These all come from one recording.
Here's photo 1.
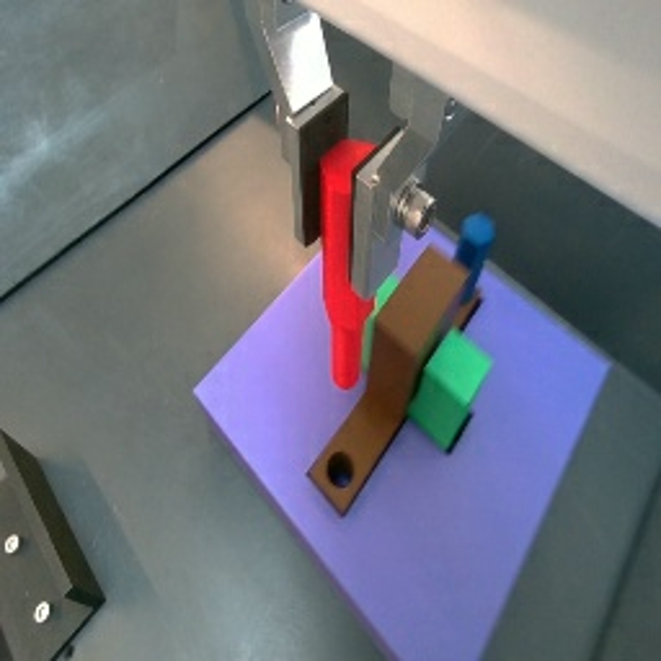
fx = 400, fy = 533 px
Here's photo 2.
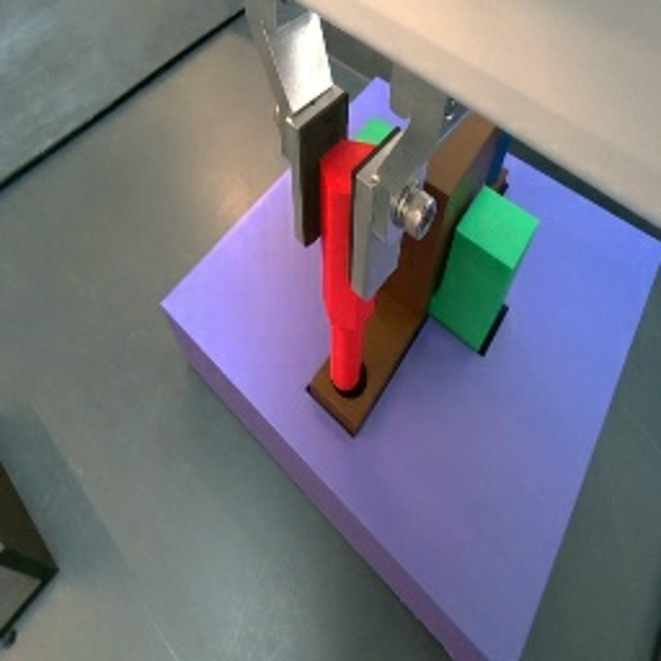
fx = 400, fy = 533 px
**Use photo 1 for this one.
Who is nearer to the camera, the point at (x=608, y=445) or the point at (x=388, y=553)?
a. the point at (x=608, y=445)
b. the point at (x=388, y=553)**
b. the point at (x=388, y=553)

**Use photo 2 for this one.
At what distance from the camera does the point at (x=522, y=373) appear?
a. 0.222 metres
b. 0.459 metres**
a. 0.222 metres

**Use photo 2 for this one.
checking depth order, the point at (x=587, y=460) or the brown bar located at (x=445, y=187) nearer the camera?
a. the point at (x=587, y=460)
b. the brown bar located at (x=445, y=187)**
b. the brown bar located at (x=445, y=187)

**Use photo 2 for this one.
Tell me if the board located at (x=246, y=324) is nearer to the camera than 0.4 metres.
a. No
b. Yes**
b. Yes

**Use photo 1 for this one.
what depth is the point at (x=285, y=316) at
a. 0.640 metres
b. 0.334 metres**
b. 0.334 metres

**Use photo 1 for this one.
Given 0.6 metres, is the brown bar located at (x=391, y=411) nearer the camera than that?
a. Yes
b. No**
a. Yes

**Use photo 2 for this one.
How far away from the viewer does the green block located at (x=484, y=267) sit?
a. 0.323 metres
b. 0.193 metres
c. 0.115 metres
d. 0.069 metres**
b. 0.193 metres

